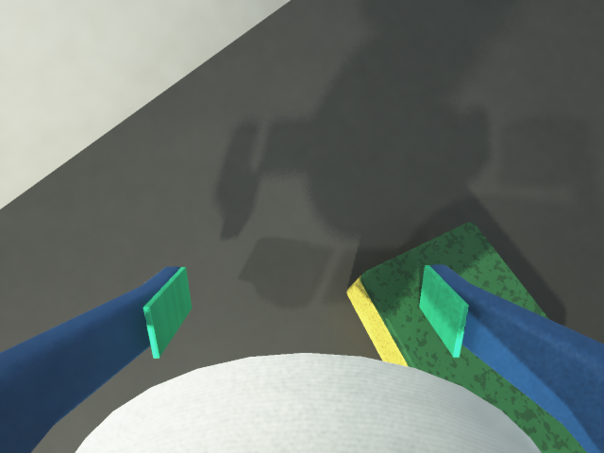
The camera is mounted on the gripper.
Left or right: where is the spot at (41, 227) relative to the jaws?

Left.

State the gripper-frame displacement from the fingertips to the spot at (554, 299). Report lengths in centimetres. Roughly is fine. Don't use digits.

Sixteen centimetres to the right, three centimetres down and four centimetres forward.

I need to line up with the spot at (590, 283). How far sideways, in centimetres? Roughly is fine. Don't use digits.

Nineteen centimetres to the right.

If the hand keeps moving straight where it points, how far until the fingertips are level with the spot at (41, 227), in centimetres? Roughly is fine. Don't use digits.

Five centimetres.

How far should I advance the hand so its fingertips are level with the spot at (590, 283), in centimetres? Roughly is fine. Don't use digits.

Five centimetres.

